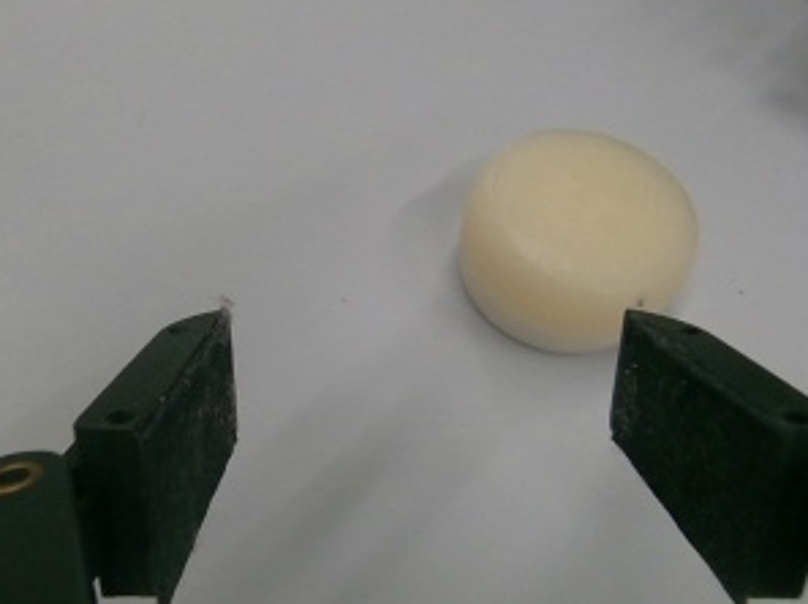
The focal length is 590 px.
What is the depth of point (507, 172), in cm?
17.0
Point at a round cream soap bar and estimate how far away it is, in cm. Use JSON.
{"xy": [580, 227], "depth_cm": 16.0}
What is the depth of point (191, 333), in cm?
9.1
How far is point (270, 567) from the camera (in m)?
0.144
